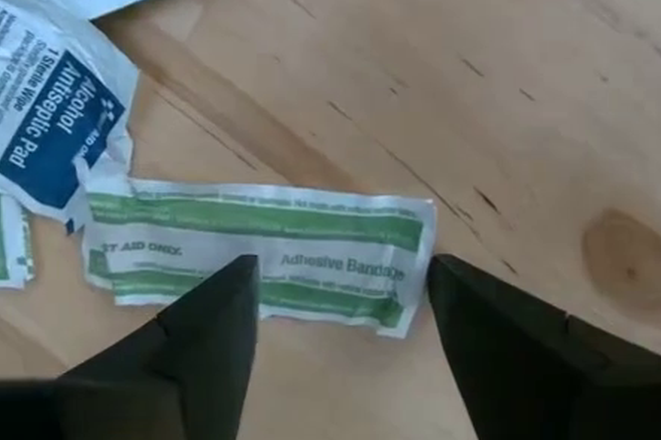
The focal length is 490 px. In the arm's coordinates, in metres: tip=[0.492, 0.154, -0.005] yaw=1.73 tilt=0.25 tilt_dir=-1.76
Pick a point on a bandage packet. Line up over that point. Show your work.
Bandage packet: pixel (302, 237)
Where the gripper would land: (352, 271)
Gap right in the picture ≈ -0.011 m
Gap up in the picture ≈ 0.008 m
Picture right, in the arm's axes = (cos(yaw), sin(yaw)) = (cos(1.73), sin(1.73)) = (-0.159, 0.987)
Picture up, in the arm's axes = (-sin(yaw), cos(yaw)) = (-0.987, -0.159)
Move = gap right · picture right + gap up · picture up = -0.011 · (-0.159, 0.987) + 0.008 · (-0.987, -0.159) = (-0.006, -0.012) m
New position = tip + move = (0.492, 0.154) + (-0.006, -0.012) = (0.486, 0.142) m
Length of the move = √((-0.006)² + (-0.012)²) = 0.013 m
Lined up before moving (within 0.02 m)? 0.013 < 0.02, so yes
